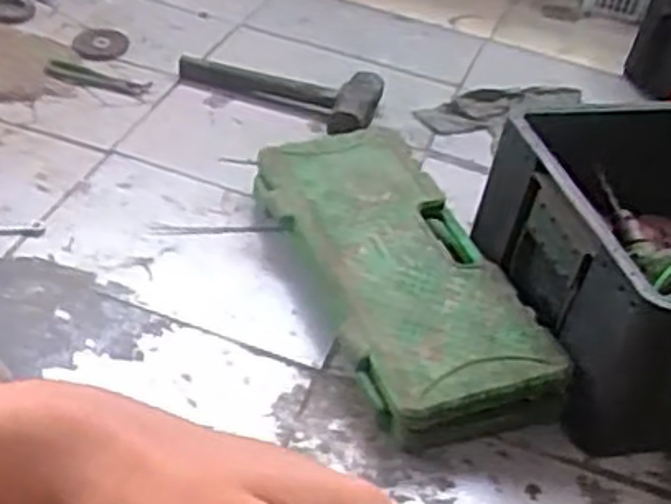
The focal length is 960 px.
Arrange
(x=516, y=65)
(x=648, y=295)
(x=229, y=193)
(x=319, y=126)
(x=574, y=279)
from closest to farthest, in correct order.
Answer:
(x=648, y=295) < (x=574, y=279) < (x=229, y=193) < (x=319, y=126) < (x=516, y=65)

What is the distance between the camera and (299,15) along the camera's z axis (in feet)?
5.591

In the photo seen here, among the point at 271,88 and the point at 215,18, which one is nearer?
the point at 271,88

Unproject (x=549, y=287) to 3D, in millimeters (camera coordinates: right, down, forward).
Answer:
(238, 40, 1085)

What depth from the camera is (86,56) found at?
1.524 m

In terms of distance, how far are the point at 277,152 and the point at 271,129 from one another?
15.7cm

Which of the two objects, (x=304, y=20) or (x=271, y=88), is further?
(x=304, y=20)

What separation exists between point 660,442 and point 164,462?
0.906 m

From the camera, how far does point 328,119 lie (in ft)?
4.761

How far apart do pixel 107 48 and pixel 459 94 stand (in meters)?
0.581

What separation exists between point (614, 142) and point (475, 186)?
28.3cm

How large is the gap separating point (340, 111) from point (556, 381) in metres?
0.600

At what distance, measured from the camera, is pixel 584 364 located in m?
0.997

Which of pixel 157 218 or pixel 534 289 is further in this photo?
pixel 157 218

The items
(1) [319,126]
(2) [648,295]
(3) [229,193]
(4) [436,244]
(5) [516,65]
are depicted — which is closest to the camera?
(2) [648,295]

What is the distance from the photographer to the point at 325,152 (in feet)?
4.236

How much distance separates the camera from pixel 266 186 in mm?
1254

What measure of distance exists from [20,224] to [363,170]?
0.439 meters

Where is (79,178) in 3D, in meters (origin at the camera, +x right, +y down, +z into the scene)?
(-0.346, -0.100, 1.286)

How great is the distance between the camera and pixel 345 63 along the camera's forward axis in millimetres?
1631

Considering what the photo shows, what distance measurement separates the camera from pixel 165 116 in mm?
1420

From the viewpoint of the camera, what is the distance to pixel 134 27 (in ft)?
5.349

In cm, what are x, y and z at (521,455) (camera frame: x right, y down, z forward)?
(19.3, 21.2, 100.8)
